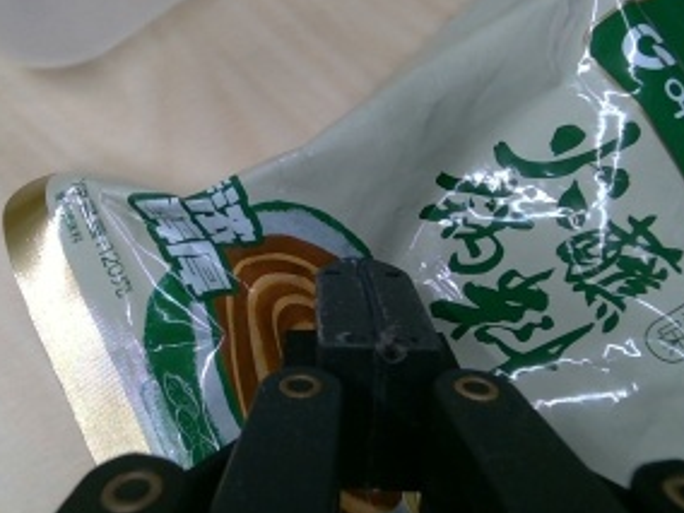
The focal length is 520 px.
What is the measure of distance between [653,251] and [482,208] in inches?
1.24

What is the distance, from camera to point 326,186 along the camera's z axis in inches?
3.93

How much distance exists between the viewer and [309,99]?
0.418 ft

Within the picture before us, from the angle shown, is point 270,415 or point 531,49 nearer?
point 270,415

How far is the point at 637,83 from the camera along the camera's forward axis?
111mm

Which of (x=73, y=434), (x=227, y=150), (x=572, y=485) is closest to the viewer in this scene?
(x=572, y=485)

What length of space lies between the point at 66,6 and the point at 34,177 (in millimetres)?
46

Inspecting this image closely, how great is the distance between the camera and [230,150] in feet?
0.398

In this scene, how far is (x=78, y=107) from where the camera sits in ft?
0.399

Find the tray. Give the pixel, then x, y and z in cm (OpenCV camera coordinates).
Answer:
(61, 10), at (-7.0, -6.1, 12.6)

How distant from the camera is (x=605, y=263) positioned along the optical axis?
99 millimetres

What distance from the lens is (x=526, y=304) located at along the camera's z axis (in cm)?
9.8

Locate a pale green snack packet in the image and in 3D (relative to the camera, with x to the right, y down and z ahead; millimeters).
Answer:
(545, 215), at (38, -8, 101)

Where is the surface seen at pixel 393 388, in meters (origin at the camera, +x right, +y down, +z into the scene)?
(0.007, 0.019, 0.076)

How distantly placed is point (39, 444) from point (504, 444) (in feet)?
0.296

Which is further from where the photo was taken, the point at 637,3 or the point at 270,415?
the point at 637,3

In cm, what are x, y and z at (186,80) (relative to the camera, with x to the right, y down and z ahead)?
(-3.8, -4.3, 12.6)

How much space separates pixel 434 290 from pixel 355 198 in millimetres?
23

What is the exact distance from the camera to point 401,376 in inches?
3.00
